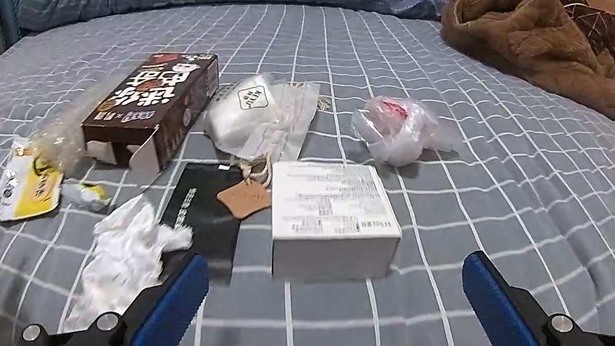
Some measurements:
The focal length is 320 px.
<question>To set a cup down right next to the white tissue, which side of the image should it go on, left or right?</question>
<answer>left</answer>
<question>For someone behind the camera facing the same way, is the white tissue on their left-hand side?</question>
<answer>yes</answer>
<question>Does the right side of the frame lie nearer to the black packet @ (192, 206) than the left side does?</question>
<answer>no</answer>
